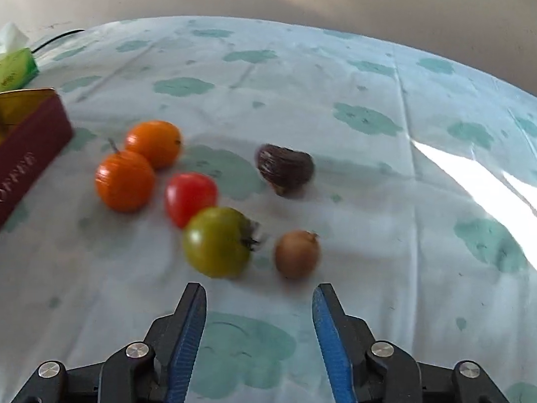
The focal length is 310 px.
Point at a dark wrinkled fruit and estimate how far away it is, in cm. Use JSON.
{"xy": [286, 170], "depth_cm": 18.0}
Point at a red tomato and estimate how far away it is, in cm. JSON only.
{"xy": [189, 192], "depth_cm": 16.7}
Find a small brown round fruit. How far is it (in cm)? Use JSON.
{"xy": [297, 251], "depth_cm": 14.9}
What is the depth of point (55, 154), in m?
0.227
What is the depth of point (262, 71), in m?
0.315
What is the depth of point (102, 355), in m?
0.130
